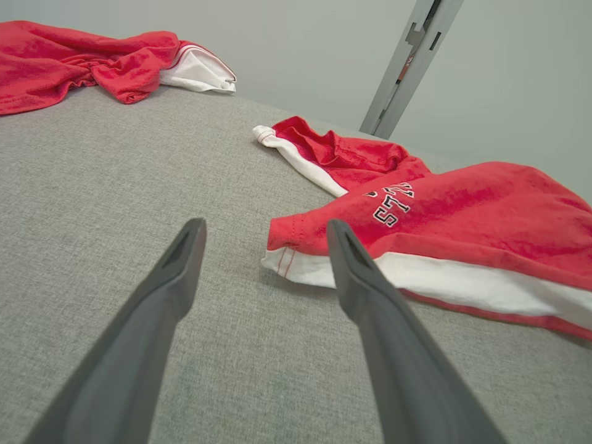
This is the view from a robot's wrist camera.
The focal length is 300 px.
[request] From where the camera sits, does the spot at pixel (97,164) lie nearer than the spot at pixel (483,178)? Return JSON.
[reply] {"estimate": true}
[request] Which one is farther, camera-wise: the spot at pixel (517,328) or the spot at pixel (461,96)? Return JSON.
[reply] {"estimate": "spot at pixel (461,96)"}
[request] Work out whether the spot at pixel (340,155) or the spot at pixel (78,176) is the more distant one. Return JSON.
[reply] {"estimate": "spot at pixel (340,155)"}
